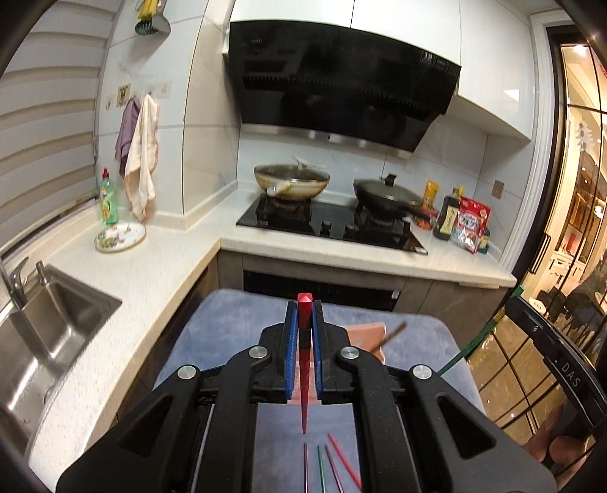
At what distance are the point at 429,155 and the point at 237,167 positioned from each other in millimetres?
1085

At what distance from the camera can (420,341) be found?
52.6 cm

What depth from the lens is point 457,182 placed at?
1.17 metres

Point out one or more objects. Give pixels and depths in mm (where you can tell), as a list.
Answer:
- steel sink (49,322)
- pink utensil basket (366,334): 372 mm
- red chopstick (303,379)
- grey-blue mat (227,322): 502 mm
- white counter (159,273): 519 mm
- brown chopstick (394,332)

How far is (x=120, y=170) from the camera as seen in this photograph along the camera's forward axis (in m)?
0.59

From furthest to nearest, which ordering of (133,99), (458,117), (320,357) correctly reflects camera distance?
(458,117), (133,99), (320,357)

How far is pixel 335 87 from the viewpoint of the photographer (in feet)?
2.66

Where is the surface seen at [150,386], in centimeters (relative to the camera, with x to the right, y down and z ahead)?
(-33.9, 30.8, 36.0)

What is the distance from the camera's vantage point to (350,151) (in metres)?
1.14

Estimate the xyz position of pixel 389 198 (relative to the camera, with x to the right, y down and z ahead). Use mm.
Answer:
(322, -180, 836)

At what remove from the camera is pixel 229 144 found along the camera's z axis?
101.0cm

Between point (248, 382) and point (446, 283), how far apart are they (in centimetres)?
94.3

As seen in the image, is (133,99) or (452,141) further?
(452,141)

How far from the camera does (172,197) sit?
0.69 m

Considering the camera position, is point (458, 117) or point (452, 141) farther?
point (452, 141)

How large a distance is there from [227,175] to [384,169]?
0.83 meters

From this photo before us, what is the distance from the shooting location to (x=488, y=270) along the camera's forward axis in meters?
0.82

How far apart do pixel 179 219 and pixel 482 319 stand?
4.683 feet
